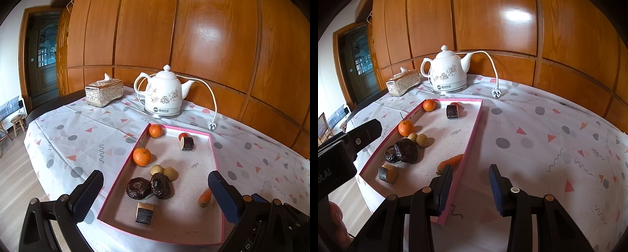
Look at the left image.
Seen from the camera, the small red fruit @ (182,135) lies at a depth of 33.9 centimeters.
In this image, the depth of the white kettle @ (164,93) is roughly 42.8 centimeters.
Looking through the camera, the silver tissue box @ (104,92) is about 50.6 centimeters away.
